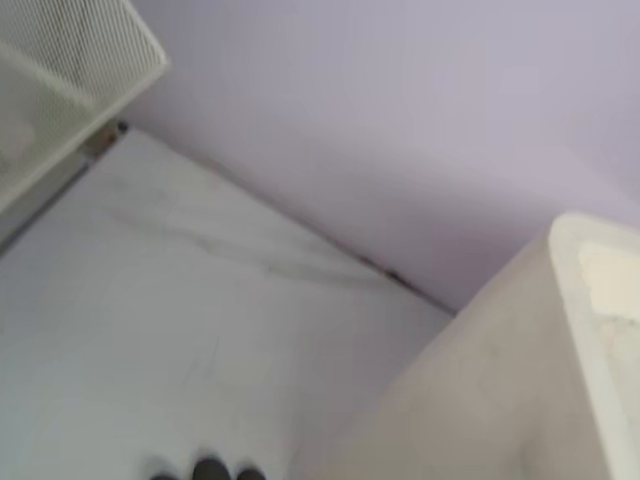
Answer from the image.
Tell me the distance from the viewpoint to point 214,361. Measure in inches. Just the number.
17.7
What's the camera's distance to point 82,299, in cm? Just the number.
44.0
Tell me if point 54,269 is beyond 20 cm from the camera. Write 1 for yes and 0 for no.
1
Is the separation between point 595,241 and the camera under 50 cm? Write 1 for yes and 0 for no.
1
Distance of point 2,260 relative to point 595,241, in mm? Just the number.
411
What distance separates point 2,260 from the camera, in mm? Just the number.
435
